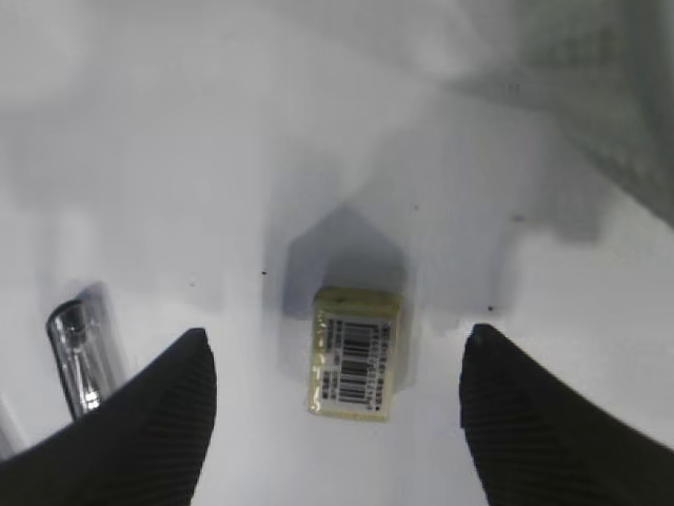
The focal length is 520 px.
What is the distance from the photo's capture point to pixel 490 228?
0.426 feet

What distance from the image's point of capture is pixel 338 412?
0.134 meters

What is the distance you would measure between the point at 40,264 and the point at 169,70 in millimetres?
66

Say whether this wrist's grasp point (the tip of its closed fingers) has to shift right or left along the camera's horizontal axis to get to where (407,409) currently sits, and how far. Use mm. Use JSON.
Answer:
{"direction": "right", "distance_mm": 20}

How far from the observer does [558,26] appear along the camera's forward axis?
4.60 inches

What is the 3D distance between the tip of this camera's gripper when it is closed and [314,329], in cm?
1.1

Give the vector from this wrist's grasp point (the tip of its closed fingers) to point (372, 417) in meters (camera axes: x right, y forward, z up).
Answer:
(0.010, 0.012, -0.022)

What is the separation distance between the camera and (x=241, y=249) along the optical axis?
139mm

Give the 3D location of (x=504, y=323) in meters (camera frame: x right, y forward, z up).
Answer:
(0.043, 0.136, -0.024)

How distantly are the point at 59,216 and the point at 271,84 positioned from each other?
69mm

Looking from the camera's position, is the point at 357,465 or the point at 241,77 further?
the point at 357,465

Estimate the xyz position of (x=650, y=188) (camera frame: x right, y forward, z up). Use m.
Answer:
(0.074, 0.123, 0.011)

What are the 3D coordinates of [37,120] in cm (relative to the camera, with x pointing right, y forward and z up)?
(-7.9, 13.6, 2.9)

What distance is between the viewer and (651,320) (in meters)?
0.131

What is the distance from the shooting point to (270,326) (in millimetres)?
143

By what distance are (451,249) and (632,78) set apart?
56mm

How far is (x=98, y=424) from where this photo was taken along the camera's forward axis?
7.9 cm

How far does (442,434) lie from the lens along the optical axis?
0.146m

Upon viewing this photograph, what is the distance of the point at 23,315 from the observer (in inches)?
5.94

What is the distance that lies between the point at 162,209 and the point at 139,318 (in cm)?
3.3

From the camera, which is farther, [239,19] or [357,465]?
[357,465]

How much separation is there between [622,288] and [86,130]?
0.467ft

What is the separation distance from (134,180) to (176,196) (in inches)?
0.47

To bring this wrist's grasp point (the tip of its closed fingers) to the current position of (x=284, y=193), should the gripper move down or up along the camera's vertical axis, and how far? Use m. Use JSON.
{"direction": "up", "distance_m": 0.036}
